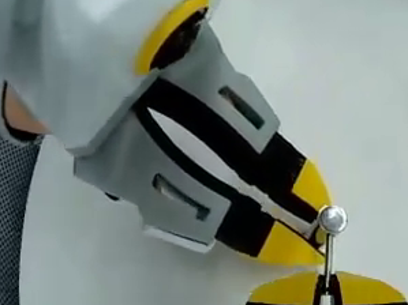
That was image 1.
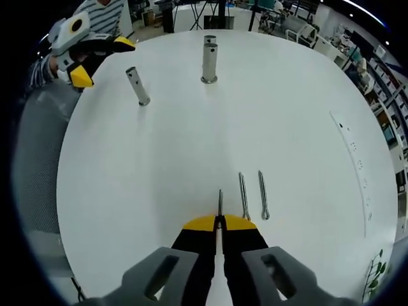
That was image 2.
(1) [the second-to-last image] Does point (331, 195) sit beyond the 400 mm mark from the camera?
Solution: no
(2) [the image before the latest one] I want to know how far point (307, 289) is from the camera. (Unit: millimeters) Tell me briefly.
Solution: 89 mm from the camera.
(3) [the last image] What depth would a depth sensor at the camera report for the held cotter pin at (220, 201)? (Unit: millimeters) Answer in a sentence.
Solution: It's roughly 130 mm from the lens.
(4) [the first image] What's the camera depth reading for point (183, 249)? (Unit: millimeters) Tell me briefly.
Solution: Roughly 177 mm.
